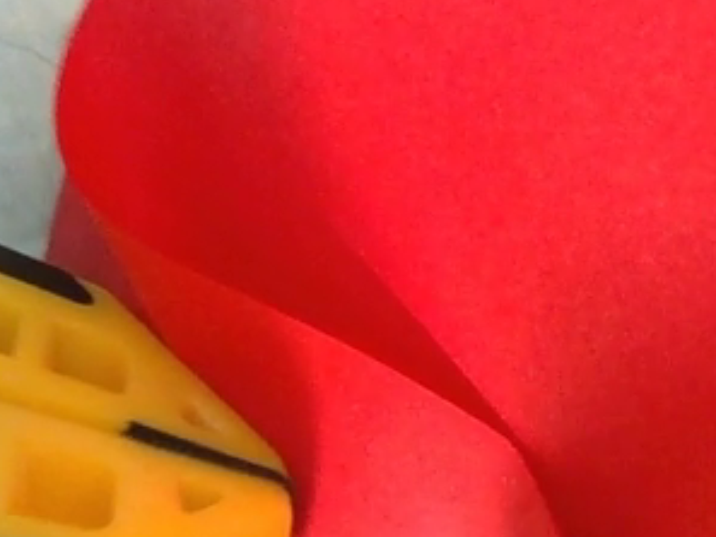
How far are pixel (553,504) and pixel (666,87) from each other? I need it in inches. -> It comes to 1.7 inches.
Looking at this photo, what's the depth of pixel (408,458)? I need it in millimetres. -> It's 106 millimetres away.
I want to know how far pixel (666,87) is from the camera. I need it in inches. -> I'd estimate 3.0 inches.
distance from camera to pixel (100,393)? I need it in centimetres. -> Close to 11.2 centimetres.
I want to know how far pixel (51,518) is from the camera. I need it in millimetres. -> I'd say 101 millimetres.
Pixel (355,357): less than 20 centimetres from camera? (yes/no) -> yes
